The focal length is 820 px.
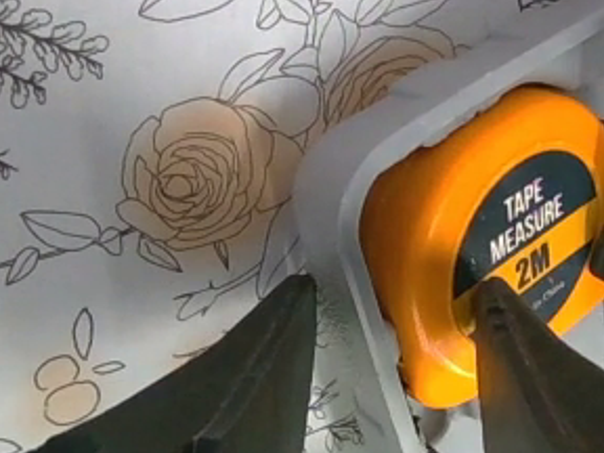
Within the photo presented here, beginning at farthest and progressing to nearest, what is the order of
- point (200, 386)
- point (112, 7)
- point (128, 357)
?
point (128, 357)
point (112, 7)
point (200, 386)

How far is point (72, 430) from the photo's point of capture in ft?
0.278

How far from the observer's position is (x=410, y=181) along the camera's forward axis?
13.5cm

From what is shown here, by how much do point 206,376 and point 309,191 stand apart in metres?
0.049

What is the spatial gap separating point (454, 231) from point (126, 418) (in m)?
0.068

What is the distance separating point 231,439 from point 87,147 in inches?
2.40

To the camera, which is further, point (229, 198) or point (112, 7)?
point (229, 198)

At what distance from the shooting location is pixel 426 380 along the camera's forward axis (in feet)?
0.478

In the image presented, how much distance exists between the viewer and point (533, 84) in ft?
0.477

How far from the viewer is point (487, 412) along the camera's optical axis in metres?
0.119

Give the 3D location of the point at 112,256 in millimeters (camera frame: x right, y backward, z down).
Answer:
(-29, -134, 5)

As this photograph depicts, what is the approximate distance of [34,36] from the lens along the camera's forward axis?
0.382 feet

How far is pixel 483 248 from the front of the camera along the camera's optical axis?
0.142m

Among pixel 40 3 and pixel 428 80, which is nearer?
pixel 40 3

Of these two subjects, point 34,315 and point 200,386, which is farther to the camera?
point 34,315

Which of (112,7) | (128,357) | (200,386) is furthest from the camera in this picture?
(128,357)

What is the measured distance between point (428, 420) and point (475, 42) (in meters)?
0.081

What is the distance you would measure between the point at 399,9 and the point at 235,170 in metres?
0.043

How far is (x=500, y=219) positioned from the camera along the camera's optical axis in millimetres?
142

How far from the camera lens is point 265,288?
0.501 ft

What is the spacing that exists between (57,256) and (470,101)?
70mm

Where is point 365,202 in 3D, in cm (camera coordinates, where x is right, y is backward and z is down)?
(1.1, -14.0, -0.4)

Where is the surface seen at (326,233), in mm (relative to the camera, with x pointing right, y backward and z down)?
(4, -137, 1)
